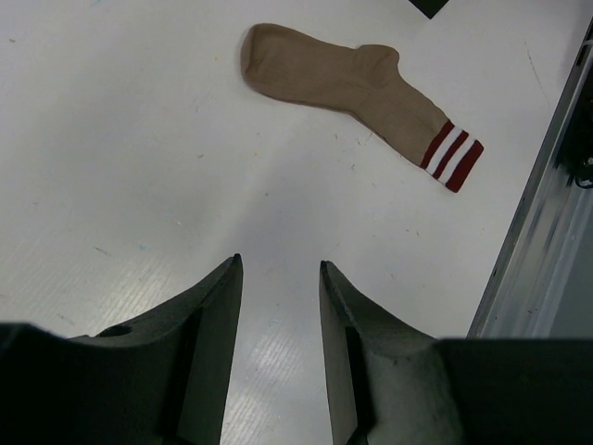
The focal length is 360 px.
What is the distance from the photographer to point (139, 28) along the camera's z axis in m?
0.36

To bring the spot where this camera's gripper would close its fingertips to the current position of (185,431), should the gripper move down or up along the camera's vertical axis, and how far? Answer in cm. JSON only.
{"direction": "down", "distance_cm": 2.9}

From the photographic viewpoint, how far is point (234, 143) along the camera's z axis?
14.57 inches

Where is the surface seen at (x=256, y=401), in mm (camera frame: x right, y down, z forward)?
(-37, 169, 345)

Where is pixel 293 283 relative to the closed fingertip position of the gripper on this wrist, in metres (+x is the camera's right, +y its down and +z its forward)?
(0.004, 0.041, 0.219)

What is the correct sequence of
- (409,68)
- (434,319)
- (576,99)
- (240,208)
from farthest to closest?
(576,99) → (409,68) → (434,319) → (240,208)

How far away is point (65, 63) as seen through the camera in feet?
1.10

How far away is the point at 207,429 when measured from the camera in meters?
0.10

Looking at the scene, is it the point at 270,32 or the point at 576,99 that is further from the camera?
the point at 576,99

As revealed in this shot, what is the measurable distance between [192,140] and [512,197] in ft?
1.30

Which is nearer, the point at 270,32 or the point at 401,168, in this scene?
the point at 270,32

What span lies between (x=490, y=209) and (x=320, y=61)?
273 millimetres

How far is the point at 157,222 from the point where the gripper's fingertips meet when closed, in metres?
0.23

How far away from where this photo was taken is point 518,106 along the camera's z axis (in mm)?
482

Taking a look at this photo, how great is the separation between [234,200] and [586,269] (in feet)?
1.55

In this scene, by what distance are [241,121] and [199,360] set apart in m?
0.32

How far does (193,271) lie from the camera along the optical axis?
1.129ft

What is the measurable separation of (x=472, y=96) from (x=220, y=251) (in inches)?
14.63

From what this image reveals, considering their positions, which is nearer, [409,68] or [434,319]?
[434,319]

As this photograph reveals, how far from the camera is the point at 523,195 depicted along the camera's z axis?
0.46 m

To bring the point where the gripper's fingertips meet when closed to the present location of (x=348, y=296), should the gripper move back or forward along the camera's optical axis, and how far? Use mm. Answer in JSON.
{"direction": "back", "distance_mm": 46}

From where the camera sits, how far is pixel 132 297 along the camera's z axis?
1.073 feet

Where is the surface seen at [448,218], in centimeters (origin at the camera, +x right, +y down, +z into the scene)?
(18.3, -0.8, 42.9)

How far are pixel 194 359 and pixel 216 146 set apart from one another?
309 millimetres

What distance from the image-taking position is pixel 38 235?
1.026 feet

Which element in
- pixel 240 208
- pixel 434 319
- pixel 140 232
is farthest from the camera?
pixel 434 319

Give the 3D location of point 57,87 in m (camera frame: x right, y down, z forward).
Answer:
(-0.219, -0.127, 0.332)
